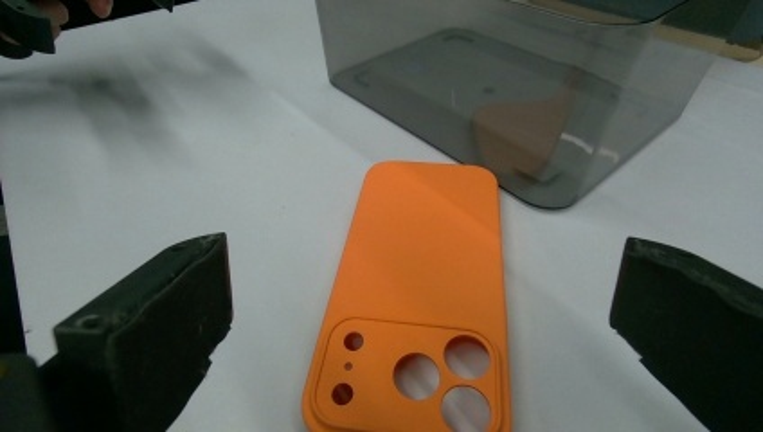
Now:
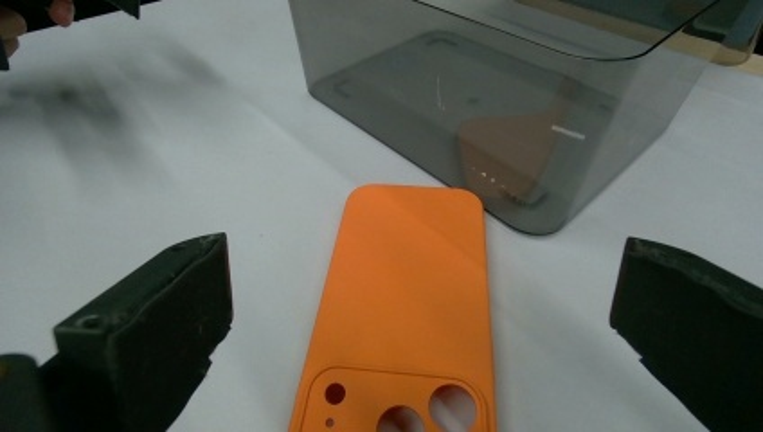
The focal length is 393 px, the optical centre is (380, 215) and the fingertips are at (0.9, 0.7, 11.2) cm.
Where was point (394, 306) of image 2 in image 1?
[411, 267]
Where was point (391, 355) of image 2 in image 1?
[407, 309]
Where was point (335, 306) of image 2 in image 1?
[354, 266]
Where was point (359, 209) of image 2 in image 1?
[376, 183]
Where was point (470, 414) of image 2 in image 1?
[483, 365]
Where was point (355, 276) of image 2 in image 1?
[373, 240]
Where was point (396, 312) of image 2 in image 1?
[412, 271]
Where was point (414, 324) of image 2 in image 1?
[430, 283]
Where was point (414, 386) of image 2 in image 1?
[430, 336]
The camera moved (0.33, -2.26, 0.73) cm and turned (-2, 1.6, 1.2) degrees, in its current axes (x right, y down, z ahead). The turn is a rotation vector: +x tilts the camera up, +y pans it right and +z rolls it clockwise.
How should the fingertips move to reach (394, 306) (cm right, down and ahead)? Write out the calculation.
Same point in image 1: (411, 267)
Lens distortion: small
Corrected for the turn = (411, 267) rotated by (2, -1.6, -1.2) degrees = (401, 252)
Disparity in y = 252 - 306 = -54 px
Pixels from centre = 252 - 215 = 37 px
Depth = (focal length * move down - pixels from centre * move ahead) / disparity = (393 * (-2.26) - 37 * 0.73) / (-54) = (-888.18 - 27.01) / (-54) = -915.19 / (-54) = 16.9 cm
Right of the camera = (x - centre x) * depth / focal length = (394 - 380) * 16.9 / 393 = 0.6 cm
Down from the camera = (y - centre y) * depth / focal length = (306 - 215) * 16.9 / 393 = 3.9 cm
Offset = (right, down, depth) - fingertips = (0.6, 3.9, 16.9) - (0.9, 0.7, 11.2) = (-0.3, 3.2, 5.7) cm
Between the fingers? no
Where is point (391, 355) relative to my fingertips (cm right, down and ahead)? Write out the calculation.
Same point in image 1: (407, 309)
Lens distortion: small
Corrected for the turn = (407, 309) rotated by (2, -1.6, -1.2) degrees = (398, 294)
Disparity in y = 294 - 355 = -61 px
Pixels from centre = 294 - 215 = 79 px
Depth = (focal length * move down - pixels from centre * move ahead) / disparity = (393 * (-2.26) - 79 * 0.73) / (-61) = (-888.18 - 57.67) / (-61) = -945.85 / (-61) = 15.5 cm
Right of the camera = (x - centre x) * depth / focal length = (391 - 380) * 15.5 / 393 = 0.4 cm
Down from the camera = (y - centre y) * depth / focal length = (355 - 215) * 15.5 / 393 = 5.5 cm
Offset = (right, down, depth) - fingertips = (0.4, 5.5, 15.5) - (0.9, 0.7, 11.2) = (-0.5, 4.8, 4.3) cm
Between the fingers? no
